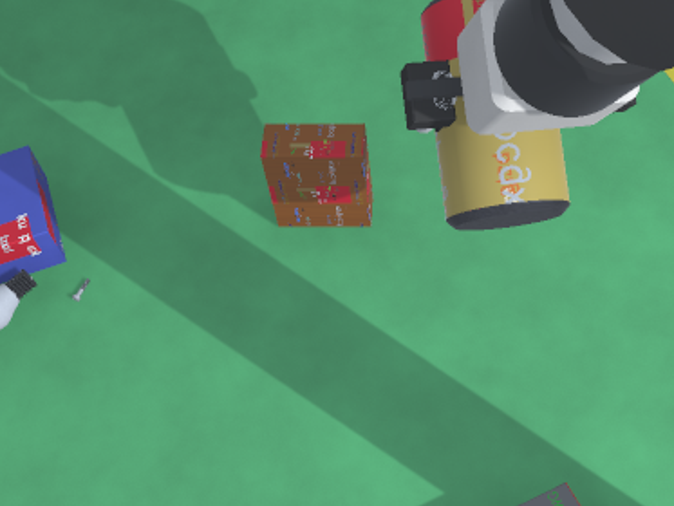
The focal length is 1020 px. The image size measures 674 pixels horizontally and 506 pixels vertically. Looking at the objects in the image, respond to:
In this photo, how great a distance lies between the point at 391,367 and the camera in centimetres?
68.4

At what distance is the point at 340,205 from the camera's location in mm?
724

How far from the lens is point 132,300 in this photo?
0.732 meters

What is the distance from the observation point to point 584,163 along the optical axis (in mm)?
758

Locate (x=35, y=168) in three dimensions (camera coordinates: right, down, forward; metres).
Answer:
(-0.225, -0.062, 0.759)

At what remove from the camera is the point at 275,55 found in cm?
84.5

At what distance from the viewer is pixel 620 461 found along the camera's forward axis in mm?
635

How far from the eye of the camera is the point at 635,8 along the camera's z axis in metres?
0.326

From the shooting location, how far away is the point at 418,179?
0.765 m

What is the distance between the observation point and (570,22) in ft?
1.265
